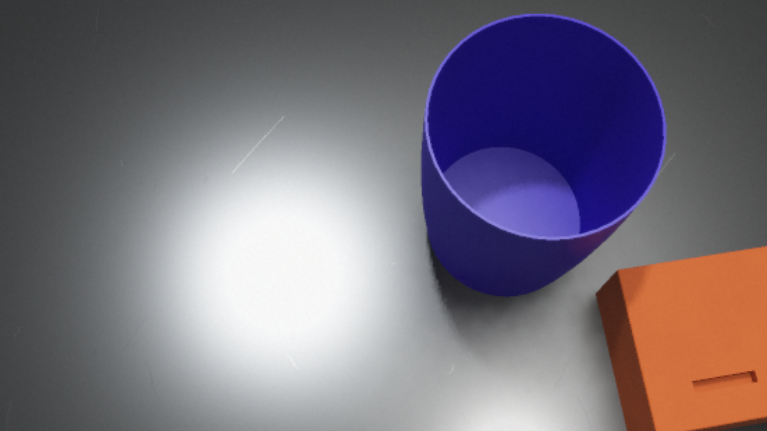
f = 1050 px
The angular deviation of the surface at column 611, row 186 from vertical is 4°.
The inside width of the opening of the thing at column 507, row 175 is 3.8 in.
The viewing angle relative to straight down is 17°.
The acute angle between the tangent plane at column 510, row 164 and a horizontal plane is 0°.
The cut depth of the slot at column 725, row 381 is 0.3 in.
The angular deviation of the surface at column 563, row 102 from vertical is 4°.
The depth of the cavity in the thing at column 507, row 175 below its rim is 5.4 in.
